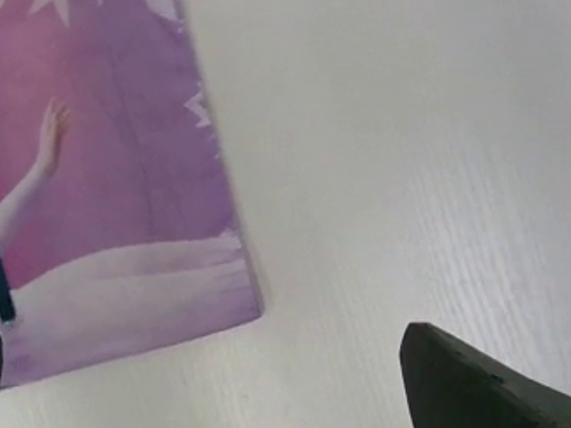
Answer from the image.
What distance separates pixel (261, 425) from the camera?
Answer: The camera is 404 mm from pixel (261, 425).
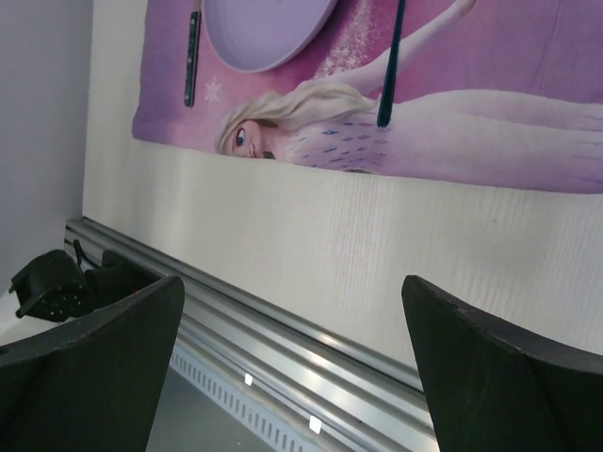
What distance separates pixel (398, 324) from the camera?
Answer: The camera is 311 mm from pixel (398, 324).
